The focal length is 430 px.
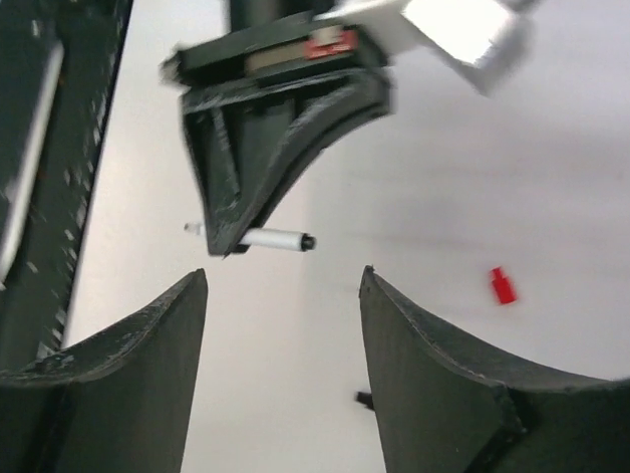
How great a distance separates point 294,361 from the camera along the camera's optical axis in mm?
365

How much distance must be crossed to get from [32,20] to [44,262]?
0.242 m

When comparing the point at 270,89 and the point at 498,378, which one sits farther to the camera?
the point at 270,89

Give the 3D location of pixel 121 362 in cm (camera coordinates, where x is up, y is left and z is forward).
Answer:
(-2.3, 3.5, 7.6)

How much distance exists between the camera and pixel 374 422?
364 mm

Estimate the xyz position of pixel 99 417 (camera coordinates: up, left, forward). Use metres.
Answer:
(-0.028, 0.033, 0.065)

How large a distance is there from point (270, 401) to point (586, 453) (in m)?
0.333

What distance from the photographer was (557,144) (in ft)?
1.546

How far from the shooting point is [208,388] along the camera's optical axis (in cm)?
34.6

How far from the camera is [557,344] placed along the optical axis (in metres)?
0.411

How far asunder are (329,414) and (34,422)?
0.338 m

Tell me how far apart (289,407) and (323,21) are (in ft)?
0.958

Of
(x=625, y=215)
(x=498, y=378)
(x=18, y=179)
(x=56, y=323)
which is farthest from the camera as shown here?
(x=625, y=215)

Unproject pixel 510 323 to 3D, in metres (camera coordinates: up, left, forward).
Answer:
(-0.080, -0.179, 0.408)

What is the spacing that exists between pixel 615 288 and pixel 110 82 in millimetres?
528

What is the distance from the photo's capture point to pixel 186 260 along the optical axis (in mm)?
370

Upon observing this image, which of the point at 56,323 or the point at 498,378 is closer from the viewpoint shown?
the point at 498,378

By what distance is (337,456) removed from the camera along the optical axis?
1.153 ft

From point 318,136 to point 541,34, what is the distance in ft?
1.419

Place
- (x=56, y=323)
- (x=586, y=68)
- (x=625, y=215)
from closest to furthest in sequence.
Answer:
(x=56, y=323)
(x=625, y=215)
(x=586, y=68)

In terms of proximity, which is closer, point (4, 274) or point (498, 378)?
point (498, 378)

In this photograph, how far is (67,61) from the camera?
0.396m

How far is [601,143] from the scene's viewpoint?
48.2cm
